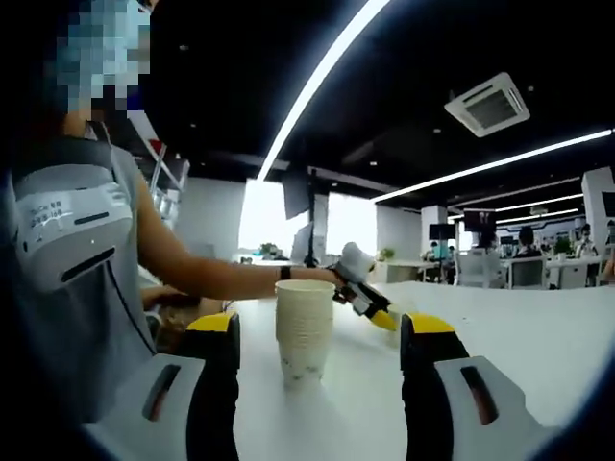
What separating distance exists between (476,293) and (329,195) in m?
5.436

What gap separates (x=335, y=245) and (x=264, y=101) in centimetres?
435.2

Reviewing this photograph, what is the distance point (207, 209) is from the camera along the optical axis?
4.662 m

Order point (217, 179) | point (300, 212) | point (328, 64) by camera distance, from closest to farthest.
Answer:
point (300, 212) → point (328, 64) → point (217, 179)

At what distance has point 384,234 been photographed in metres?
6.401

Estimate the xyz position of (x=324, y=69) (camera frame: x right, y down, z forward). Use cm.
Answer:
(6.6, -142.8, 148.8)

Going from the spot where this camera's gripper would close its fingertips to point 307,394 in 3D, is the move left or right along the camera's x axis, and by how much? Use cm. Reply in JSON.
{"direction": "left", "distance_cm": 2.3}

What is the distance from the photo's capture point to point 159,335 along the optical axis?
1.868 ft

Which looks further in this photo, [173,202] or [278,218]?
[278,218]

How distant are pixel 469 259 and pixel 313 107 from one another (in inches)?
108.40

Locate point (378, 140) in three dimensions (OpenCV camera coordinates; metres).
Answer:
(1.046, -1.430, 3.187)

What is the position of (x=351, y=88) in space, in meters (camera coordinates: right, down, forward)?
(0.413, -1.640, 2.055)

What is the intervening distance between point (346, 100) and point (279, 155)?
7.287 ft

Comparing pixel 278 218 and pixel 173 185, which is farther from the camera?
pixel 278 218

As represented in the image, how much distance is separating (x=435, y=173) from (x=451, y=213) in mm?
3268

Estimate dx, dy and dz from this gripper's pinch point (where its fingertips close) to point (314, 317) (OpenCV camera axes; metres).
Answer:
(-0.014, 0.044, 0.073)

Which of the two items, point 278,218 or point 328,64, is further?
point 278,218

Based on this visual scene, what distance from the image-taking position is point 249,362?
0.260 metres

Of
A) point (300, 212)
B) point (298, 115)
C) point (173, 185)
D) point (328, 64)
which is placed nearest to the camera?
point (300, 212)

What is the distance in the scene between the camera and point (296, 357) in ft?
0.645

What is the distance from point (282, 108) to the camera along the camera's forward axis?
2546 mm

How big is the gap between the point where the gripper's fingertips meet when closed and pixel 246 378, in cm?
21.5

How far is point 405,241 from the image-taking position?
21.699 ft

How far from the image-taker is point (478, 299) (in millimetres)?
610

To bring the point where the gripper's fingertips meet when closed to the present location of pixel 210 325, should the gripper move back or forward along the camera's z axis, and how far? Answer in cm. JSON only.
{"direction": "back", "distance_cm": 4.3}

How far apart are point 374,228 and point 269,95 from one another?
5.128m

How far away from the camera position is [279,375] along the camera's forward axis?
237mm
